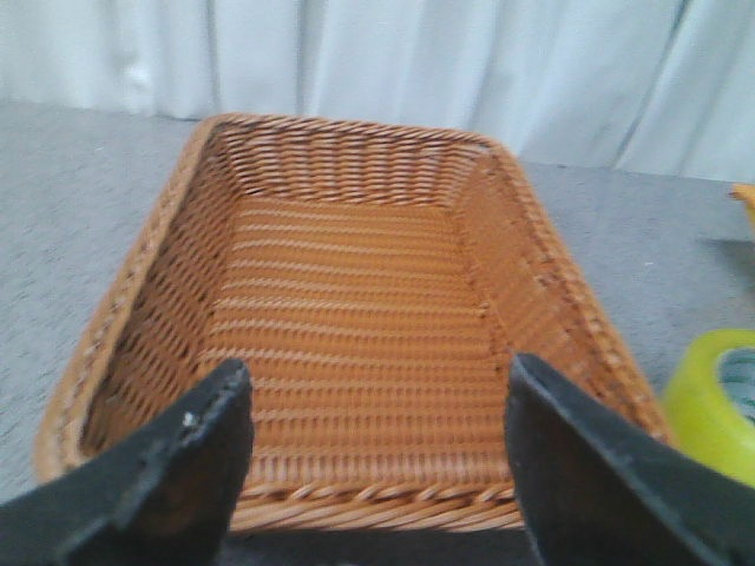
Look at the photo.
If the tape must leave the photo by the nearest side, which way does it travel, left or right?
(A) right
(B) left
Answer:
A
Were the tape moved across to the gripper's other side, would it appear left of the gripper in the image?
(A) no
(B) yes
Answer:
B
